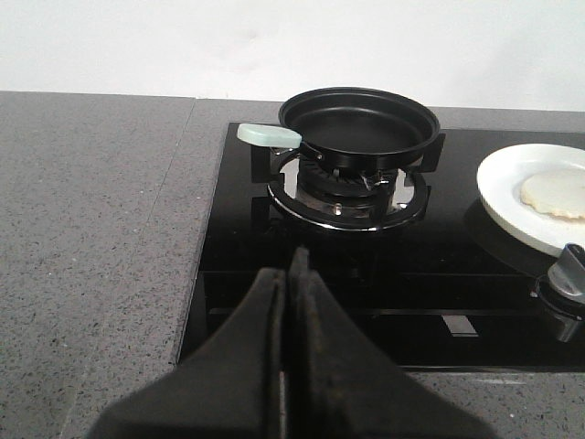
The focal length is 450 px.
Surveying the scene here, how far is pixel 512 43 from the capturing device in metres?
0.69

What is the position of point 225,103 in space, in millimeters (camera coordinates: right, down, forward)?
(-108, -152, 714)

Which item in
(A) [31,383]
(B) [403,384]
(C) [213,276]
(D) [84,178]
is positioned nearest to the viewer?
(B) [403,384]

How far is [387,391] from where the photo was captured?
0.07 m

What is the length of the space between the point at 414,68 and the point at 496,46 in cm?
12.5

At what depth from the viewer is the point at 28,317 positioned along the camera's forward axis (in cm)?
33.9

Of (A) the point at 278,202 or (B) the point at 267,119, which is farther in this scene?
(B) the point at 267,119

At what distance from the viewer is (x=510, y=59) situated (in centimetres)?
70.7

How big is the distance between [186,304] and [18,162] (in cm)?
32.1

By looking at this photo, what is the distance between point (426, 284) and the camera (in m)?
0.38

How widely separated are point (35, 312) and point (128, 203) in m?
0.15

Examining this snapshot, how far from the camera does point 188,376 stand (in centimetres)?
6.8

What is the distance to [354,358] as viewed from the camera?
3.03 inches

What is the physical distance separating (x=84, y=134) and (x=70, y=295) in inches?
12.06

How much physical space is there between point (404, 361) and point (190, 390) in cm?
28.4

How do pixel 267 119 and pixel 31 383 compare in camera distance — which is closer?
pixel 31 383

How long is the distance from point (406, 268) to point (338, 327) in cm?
32.6

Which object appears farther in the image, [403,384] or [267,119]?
[267,119]

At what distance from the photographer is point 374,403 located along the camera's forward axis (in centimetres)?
6.2

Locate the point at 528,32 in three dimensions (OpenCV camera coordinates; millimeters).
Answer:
(356, -252, 683)

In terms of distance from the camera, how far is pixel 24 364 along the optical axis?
30.5cm

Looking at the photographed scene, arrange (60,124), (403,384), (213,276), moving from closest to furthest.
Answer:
(403,384), (213,276), (60,124)

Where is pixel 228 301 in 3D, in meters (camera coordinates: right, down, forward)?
(-0.052, 0.081, 0.358)
